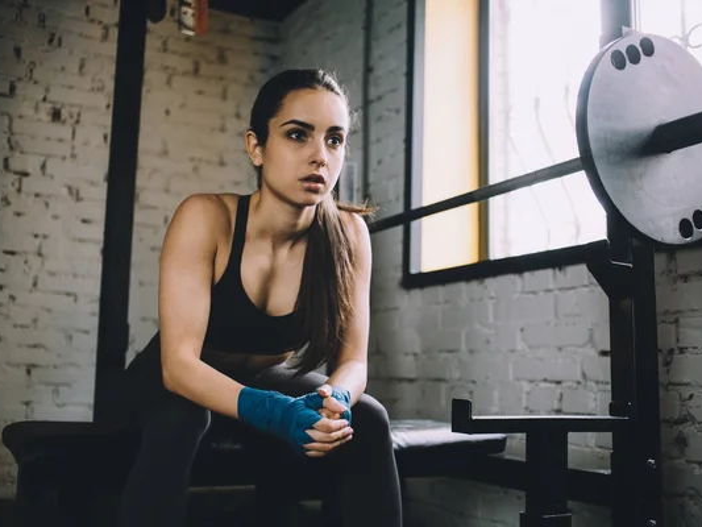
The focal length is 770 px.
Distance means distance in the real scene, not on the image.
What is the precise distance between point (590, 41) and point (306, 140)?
1.24 metres

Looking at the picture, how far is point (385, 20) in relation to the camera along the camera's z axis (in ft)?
10.8

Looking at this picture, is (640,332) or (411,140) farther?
(411,140)

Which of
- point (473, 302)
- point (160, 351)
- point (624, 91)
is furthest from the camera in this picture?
point (473, 302)

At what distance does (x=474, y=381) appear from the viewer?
8.55 feet

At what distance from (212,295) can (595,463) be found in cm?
118

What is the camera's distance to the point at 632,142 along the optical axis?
1420 millimetres

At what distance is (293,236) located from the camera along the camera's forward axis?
6.13ft

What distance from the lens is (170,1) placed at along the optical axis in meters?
3.96

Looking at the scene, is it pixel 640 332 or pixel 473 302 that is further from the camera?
pixel 473 302

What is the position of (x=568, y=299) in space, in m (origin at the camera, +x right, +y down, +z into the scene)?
(0.64, 0.11, 2.24)

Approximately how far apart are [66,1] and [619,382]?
328 centimetres

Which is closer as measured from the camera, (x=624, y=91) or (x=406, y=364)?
(x=624, y=91)

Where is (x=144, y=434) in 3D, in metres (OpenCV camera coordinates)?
(-0.40, 0.33, 1.49)

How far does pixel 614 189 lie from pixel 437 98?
1.71m

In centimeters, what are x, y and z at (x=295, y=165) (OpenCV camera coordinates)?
(-12, -22, 172)

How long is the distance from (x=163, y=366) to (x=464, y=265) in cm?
132

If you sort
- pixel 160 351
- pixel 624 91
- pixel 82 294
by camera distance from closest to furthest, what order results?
pixel 624 91 → pixel 160 351 → pixel 82 294

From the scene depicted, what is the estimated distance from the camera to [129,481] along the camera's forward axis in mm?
1423

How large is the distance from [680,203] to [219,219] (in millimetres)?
981

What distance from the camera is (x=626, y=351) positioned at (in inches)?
61.8

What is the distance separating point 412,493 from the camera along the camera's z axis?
2.88 meters

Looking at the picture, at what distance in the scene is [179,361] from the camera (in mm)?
1587
